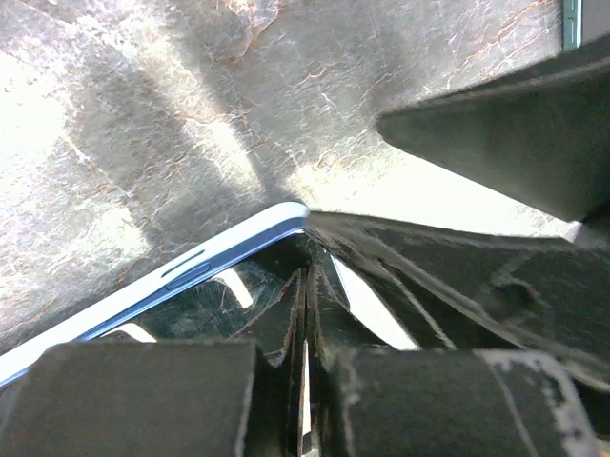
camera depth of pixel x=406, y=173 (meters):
0.167
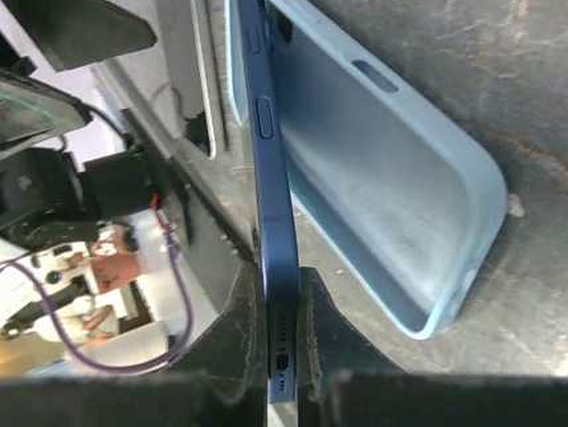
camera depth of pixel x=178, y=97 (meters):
0.344
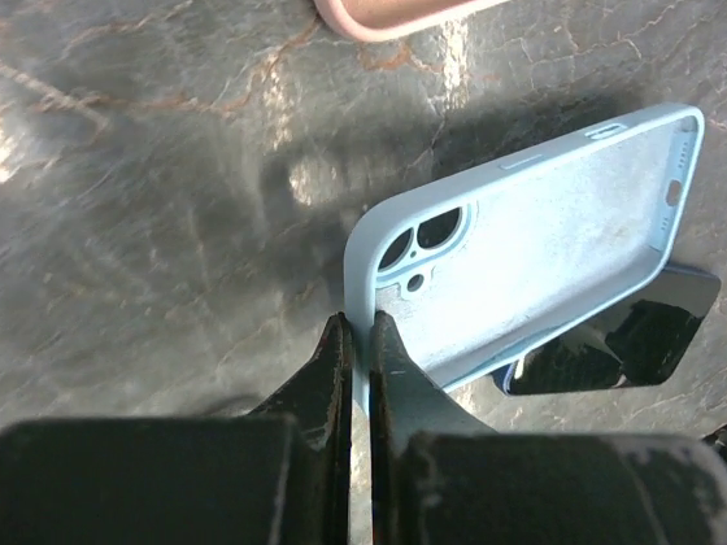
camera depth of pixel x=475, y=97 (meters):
0.162
